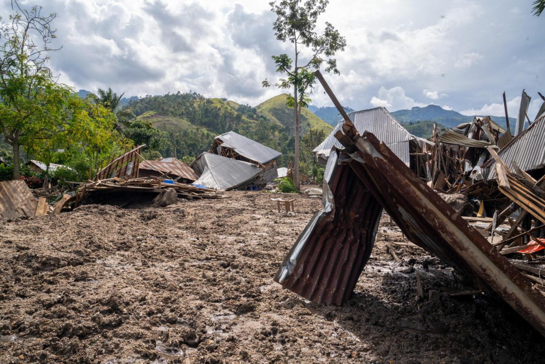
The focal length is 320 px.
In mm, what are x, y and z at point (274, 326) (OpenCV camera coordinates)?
(16, 1412, 3125)

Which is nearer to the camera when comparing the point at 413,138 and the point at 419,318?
the point at 419,318

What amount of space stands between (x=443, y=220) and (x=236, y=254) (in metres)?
3.75

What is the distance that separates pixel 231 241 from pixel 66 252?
2792mm

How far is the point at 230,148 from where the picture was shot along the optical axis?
27.3 meters

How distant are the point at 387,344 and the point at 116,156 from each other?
19.4 metres

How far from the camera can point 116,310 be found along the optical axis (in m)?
3.42

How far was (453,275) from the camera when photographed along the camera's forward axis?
439cm

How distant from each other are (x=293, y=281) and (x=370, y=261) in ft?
7.40

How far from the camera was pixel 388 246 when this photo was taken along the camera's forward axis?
226 inches

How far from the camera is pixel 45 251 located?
5078 mm

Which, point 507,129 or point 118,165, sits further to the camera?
point 118,165

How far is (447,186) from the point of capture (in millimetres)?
10867

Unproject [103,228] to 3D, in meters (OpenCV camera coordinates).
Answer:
(-3.72, 1.01, 7.03)

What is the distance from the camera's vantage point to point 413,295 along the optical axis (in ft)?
12.4

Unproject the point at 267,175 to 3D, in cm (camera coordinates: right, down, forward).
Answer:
(-45, -53, 2769)

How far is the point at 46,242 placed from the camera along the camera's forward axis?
18.7ft

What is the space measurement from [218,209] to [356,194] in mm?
7528

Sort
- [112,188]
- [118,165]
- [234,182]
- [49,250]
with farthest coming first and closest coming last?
[234,182] → [118,165] → [112,188] → [49,250]

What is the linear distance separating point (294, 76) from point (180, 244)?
53.5 ft

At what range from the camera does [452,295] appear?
3.34 meters

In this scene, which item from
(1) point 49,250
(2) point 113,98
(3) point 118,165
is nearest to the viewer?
(1) point 49,250

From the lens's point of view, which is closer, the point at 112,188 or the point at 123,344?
the point at 123,344
